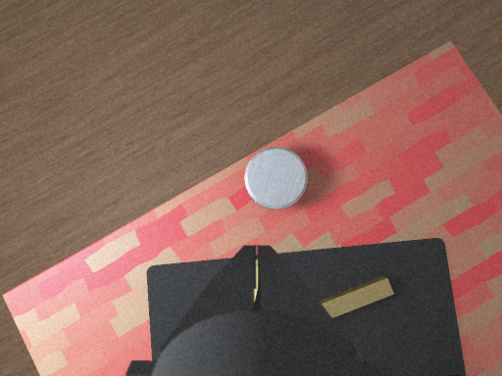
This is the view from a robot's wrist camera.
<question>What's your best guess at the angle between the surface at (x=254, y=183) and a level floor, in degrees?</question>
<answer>1</answer>
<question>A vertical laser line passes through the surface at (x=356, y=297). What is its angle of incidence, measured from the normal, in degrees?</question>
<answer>1</answer>
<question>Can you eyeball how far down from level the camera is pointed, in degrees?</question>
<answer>84</answer>
